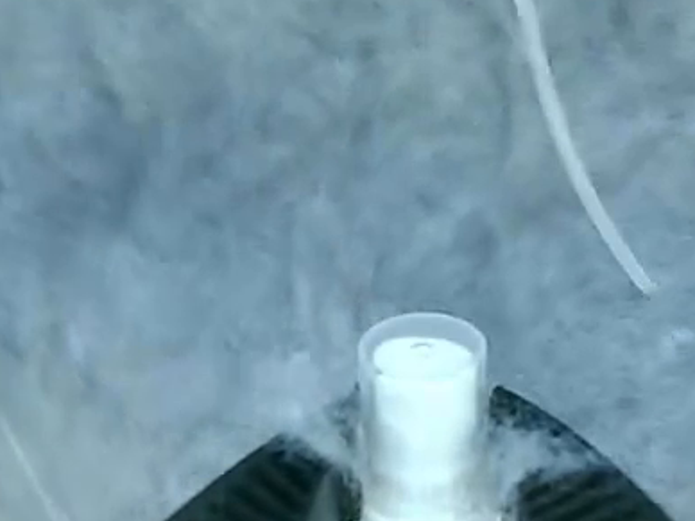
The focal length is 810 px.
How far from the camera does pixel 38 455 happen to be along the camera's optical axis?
0.176m

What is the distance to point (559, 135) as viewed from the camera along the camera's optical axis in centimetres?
15.9

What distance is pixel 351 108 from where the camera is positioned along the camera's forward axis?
15.9cm

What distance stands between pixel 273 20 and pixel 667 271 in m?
0.093

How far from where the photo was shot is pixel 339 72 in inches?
6.21

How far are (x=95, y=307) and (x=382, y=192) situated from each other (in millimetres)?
63

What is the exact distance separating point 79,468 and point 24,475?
12mm

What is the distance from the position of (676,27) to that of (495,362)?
0.245 feet

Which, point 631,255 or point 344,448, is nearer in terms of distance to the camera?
point 344,448

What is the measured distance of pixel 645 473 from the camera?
6.78 inches

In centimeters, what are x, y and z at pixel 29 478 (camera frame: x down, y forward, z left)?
(4.7, 17.7, 6.8)

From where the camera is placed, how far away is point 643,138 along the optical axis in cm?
15.8

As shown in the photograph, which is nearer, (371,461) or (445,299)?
(371,461)

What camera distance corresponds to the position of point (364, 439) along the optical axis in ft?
0.388

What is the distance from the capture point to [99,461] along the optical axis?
0.577ft

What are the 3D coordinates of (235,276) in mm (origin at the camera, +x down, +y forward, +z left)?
(3, 167, 23)

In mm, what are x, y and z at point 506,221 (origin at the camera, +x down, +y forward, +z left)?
(-8, 162, -32)

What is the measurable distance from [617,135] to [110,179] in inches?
3.95

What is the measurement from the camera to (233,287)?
16.7 centimetres

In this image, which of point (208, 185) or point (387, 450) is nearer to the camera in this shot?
point (387, 450)

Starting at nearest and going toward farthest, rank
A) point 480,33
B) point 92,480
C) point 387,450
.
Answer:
point 387,450 → point 480,33 → point 92,480

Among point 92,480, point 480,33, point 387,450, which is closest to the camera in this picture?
point 387,450
